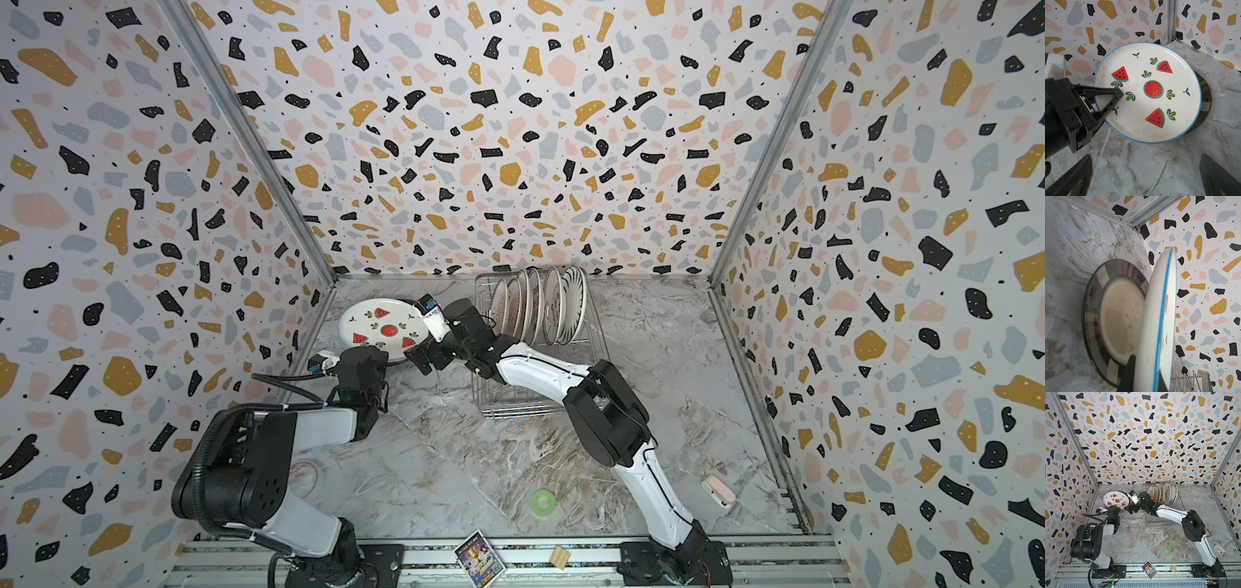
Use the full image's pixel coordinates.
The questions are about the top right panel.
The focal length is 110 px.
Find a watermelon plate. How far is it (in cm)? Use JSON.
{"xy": [1148, 91], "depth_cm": 22.3}
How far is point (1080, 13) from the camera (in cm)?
32.9
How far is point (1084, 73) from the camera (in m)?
0.437
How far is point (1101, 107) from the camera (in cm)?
18.0
